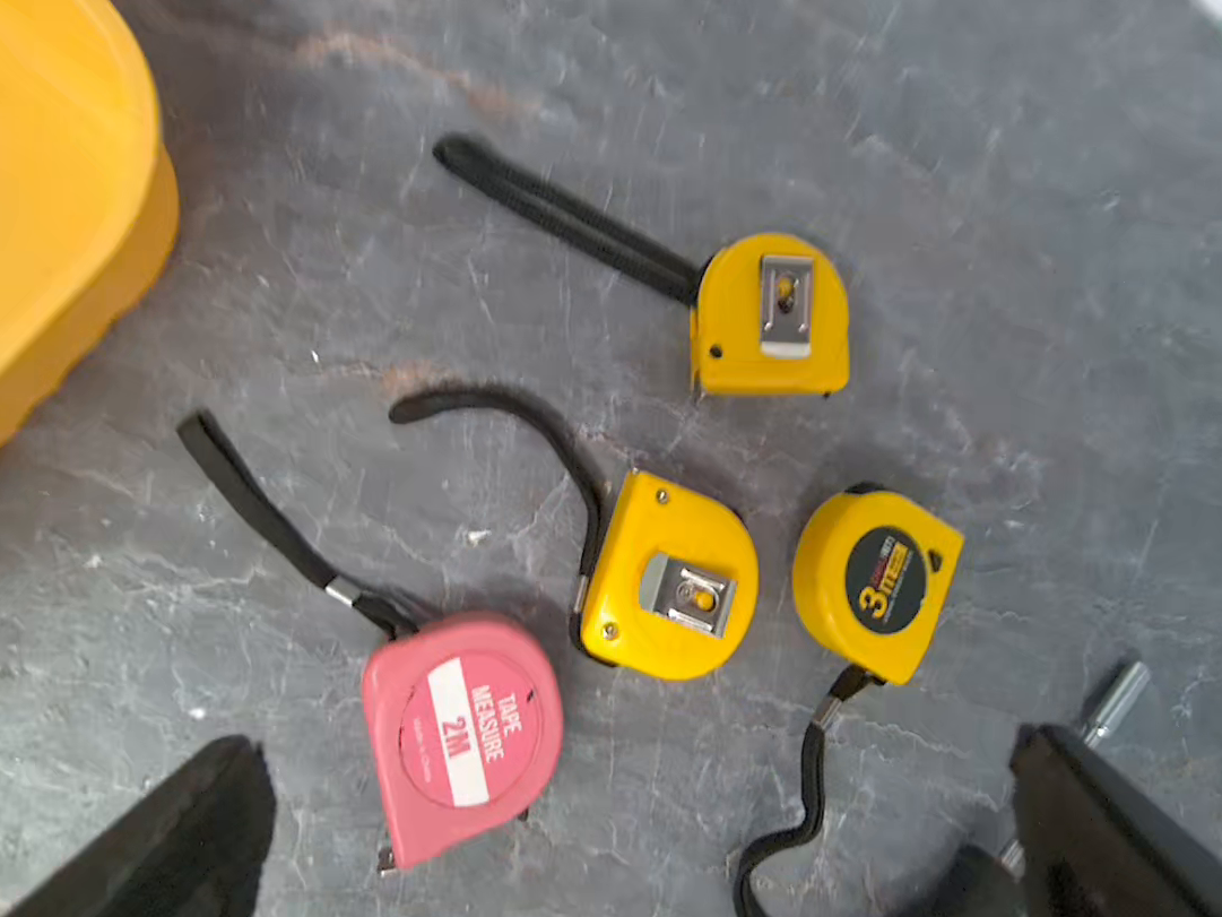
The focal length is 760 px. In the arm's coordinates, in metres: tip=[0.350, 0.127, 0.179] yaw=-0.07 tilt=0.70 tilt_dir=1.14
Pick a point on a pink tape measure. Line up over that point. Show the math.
Pink tape measure: at (464, 714)
Spot straight below the gripper: (497, 629)
Offset right in the picture ≈ -0.009 m
Offset up in the picture ≈ -0.024 m
Picture right, in the arm's axes = (cos(yaw), sin(yaw)) = (cos(-0.07), sin(-0.07)) = (0.998, -0.070)
Picture up, in the arm's axes = (-sin(yaw), cos(yaw)) = (0.070, 0.998)
Move = offset right * picture right + offset up * picture up = -0.009 * (0.998, -0.070) + (-0.024) * (0.070, 0.998) = (-0.011, -0.023) m
Goal = tip + move = (0.350, 0.127) + (-0.011, -0.023) = (0.339, 0.104) m
Distance to move = sqrt((-0.011)^2 + (-0.023)^2) = 0.025 m
Lined up already (within 0.02 m)? 0.025 >= 0.02, so no
